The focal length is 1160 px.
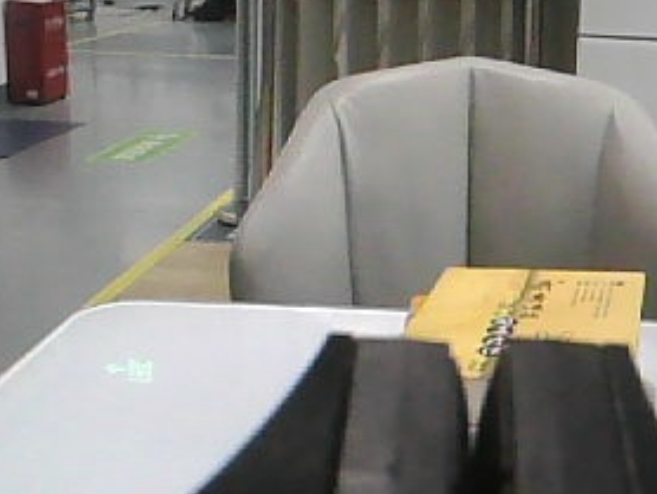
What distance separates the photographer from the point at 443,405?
10.4 cm

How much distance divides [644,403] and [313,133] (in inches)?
43.61

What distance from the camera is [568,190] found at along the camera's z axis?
1.170 m

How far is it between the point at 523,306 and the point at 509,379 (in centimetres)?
66.6

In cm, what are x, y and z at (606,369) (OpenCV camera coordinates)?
(2.6, 1.2, 10.7)

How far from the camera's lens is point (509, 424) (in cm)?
9.9

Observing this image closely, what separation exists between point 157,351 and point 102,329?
6.5 cm

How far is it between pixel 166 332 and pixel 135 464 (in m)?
0.214

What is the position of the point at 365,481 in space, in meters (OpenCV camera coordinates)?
(0.003, 0.018, 0.092)

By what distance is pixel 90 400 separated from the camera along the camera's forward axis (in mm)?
795

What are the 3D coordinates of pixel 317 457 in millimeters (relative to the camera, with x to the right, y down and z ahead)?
(-1, 17, 95)

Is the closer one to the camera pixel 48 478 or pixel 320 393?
pixel 320 393

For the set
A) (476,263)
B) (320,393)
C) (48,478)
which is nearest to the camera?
(320,393)

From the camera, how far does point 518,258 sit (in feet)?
3.927

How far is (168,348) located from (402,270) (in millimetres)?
377

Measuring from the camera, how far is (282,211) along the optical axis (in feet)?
3.737

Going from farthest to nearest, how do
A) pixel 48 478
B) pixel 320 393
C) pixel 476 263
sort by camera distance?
pixel 476 263 > pixel 48 478 > pixel 320 393

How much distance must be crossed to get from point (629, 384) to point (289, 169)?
107.7cm

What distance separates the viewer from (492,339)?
70.7 centimetres

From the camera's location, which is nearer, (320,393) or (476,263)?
(320,393)

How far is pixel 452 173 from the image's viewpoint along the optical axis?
1204 mm

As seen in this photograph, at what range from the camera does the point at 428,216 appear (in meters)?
1.203
